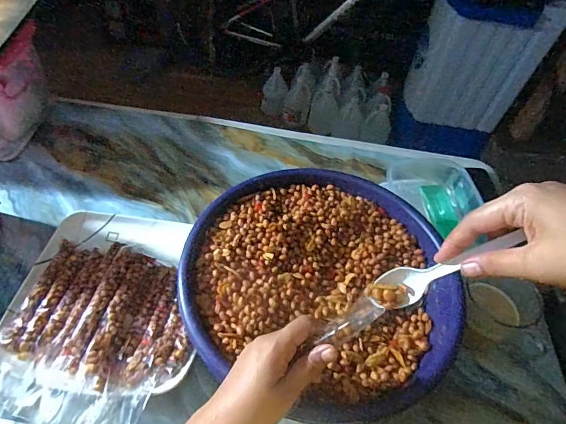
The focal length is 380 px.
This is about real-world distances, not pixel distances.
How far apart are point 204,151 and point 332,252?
13.30 inches

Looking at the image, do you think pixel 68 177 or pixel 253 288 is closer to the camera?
pixel 253 288

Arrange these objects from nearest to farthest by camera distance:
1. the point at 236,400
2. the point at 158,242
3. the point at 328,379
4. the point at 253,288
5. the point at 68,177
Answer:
the point at 236,400
the point at 328,379
the point at 253,288
the point at 158,242
the point at 68,177

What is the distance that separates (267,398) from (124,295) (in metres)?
0.26

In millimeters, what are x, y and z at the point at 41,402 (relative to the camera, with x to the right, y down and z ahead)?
(-270, 213, 423)

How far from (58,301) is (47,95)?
408mm

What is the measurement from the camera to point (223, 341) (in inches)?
16.76

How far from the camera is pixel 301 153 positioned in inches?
29.42

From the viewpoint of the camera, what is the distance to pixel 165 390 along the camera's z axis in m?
0.45

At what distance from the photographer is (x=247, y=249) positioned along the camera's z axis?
50.6cm

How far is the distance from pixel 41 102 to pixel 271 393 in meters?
0.66

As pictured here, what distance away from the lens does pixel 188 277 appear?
469 mm

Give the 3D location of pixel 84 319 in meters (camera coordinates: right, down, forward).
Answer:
(-0.251, 0.135, 0.475)

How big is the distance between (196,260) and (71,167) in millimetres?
374

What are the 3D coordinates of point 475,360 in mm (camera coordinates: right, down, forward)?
(244, 188, 509)

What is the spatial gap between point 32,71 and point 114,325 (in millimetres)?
475

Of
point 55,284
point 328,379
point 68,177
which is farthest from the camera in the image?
point 68,177

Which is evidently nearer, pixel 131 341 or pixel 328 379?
pixel 328 379

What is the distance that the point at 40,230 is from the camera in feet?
2.02

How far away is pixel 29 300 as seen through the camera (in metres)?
0.50

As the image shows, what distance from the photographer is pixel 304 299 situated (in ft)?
1.58

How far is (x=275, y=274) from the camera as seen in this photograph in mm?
497

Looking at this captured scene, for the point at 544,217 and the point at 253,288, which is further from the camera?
the point at 253,288
